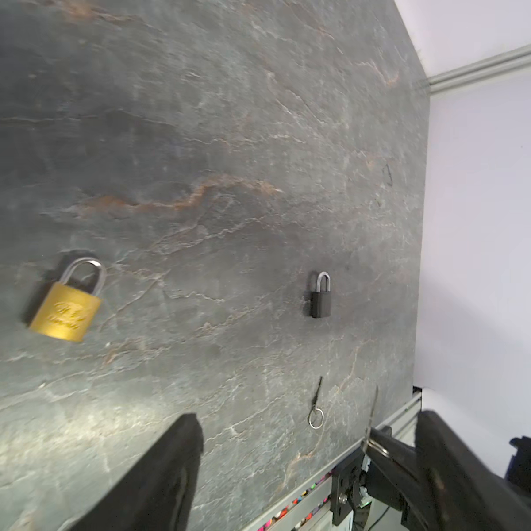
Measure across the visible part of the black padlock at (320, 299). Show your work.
Physical span: about 5.3 cm
Edge pixels: (320, 318), (321, 272)
Span in pixels = sqrt((321 - 320)^2 + (318 - 272)^2) = 46 px
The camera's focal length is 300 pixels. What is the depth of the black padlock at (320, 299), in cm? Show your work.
Distance = focal length * physical span / span in pixels = 300 * 5.3 / 46 = 34.6 cm
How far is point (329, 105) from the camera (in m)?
0.373
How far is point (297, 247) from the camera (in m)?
0.327
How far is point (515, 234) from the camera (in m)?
0.650
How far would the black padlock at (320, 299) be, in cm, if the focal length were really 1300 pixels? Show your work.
Distance = focal length * physical span / span in pixels = 1300 * 5.3 / 46 = 149.8 cm
